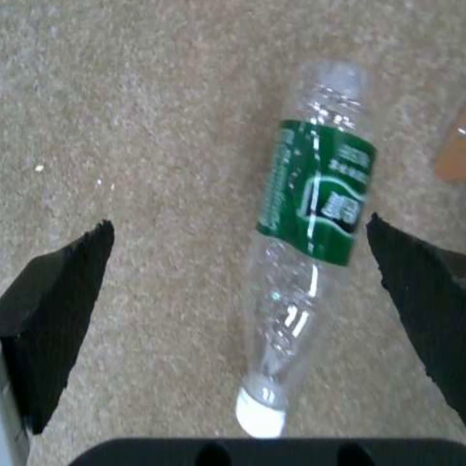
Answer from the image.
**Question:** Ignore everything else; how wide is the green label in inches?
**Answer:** 2.2

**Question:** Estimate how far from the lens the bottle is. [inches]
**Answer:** 7.0

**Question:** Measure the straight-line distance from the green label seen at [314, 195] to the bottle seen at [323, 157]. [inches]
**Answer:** 0.6

